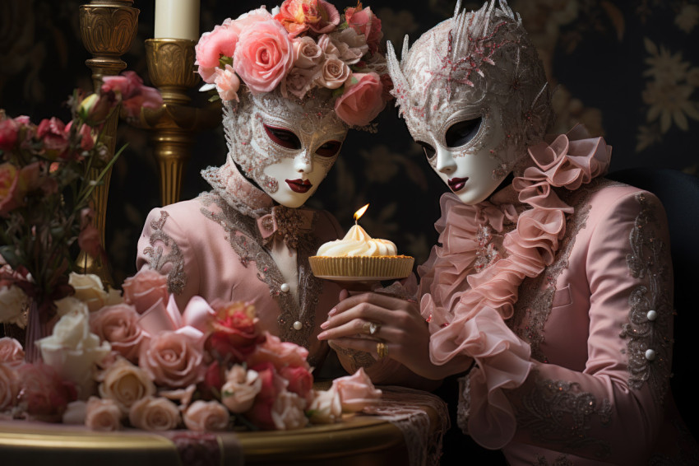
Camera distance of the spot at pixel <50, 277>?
155.4 cm.
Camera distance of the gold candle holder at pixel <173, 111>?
214.8 cm.
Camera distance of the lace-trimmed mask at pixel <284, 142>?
192.3 cm.
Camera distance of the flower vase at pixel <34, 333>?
157.7 cm.
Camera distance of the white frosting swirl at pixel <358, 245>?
171.9 cm.
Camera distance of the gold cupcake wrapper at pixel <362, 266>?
171.0 cm.
